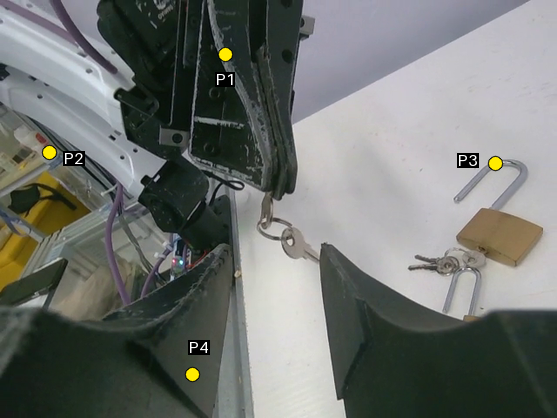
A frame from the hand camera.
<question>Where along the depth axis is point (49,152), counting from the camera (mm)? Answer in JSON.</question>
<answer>{"estimate_mm": 715}</answer>
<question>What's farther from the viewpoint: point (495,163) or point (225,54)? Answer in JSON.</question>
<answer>{"estimate": "point (495,163)"}</answer>
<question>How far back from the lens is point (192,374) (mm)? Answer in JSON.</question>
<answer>{"estimate_mm": 78}</answer>
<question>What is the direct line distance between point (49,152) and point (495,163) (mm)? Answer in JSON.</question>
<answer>{"estimate_mm": 813}</answer>
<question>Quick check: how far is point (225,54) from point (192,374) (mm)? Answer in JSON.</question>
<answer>{"estimate_mm": 138}</answer>
